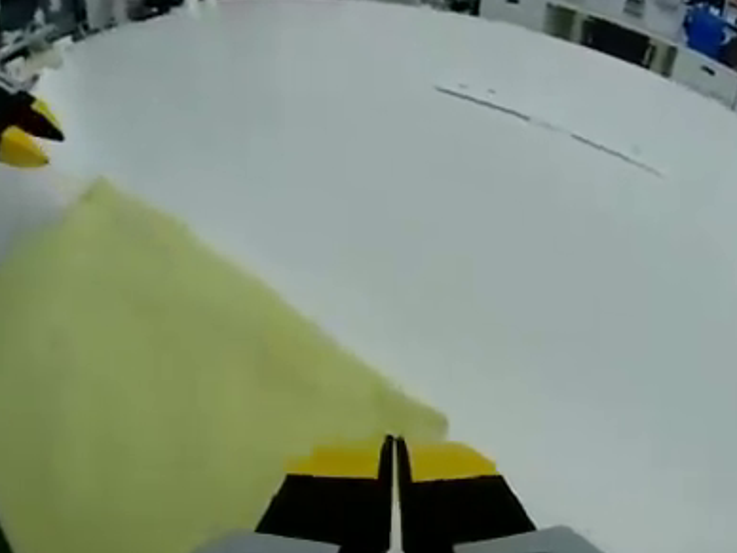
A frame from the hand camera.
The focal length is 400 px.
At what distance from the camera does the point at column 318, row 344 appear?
20.7 cm
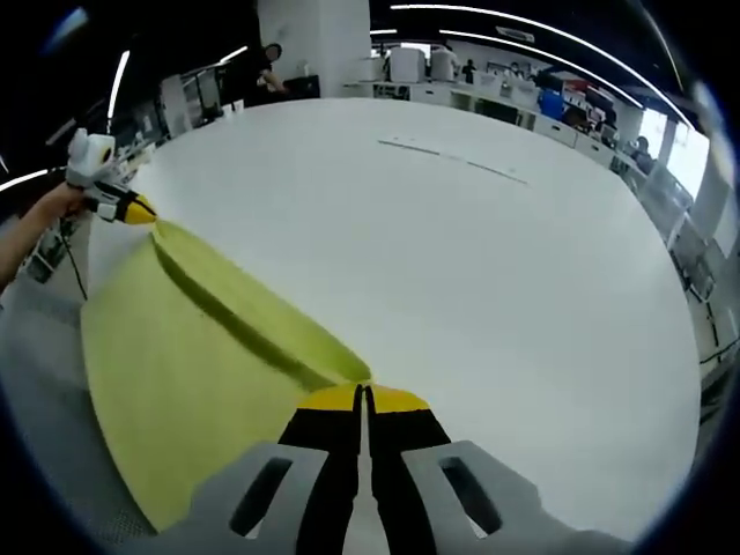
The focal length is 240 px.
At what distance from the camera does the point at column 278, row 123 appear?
65.0 cm
